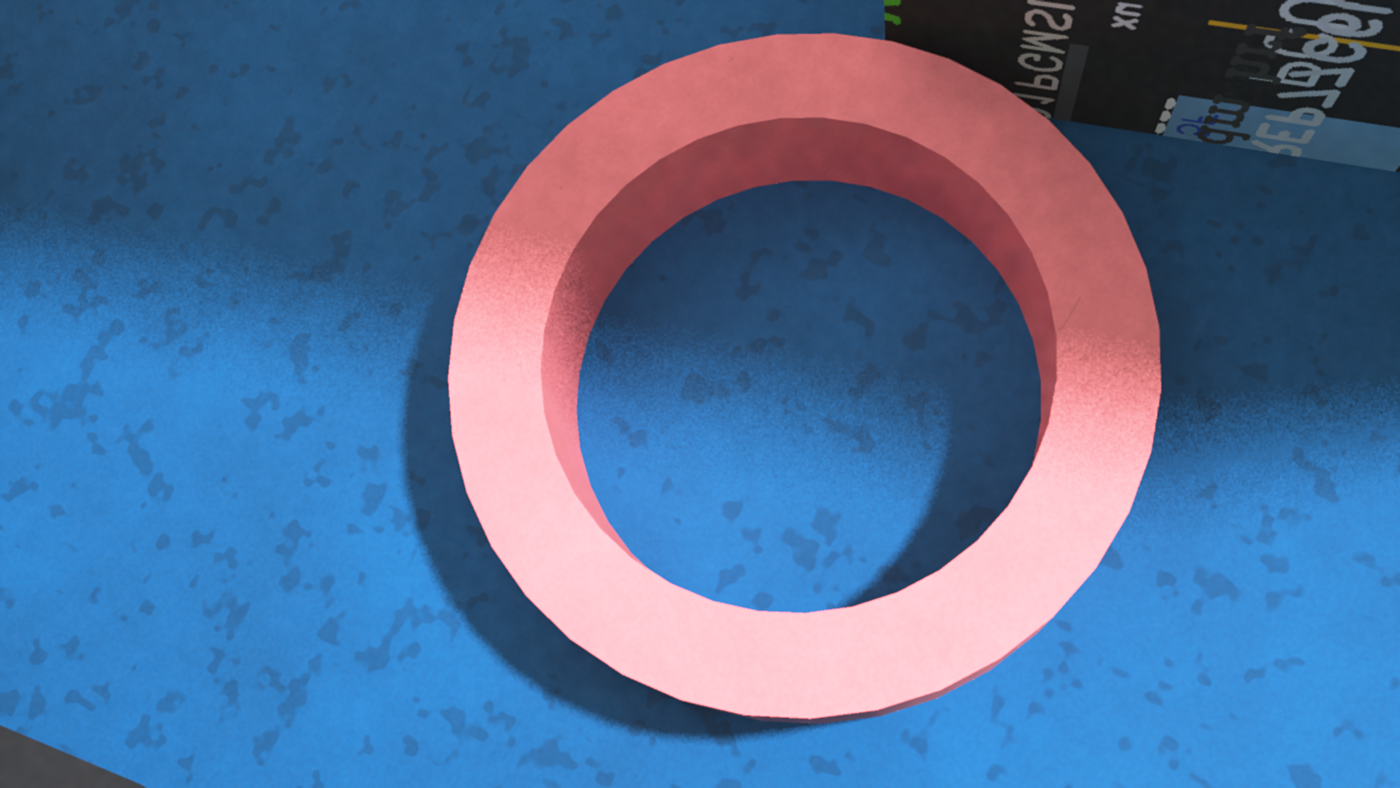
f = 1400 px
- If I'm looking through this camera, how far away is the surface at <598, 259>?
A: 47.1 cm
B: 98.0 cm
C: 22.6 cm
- C
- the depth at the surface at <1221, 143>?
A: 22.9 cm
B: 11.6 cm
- A
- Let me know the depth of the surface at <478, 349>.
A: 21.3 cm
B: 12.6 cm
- A
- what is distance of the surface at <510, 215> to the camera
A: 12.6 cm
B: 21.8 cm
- B
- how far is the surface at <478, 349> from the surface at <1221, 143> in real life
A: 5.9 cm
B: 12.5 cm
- B
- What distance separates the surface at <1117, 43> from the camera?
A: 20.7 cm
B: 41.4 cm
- A
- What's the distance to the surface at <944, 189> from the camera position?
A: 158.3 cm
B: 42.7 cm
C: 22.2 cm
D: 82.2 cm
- C
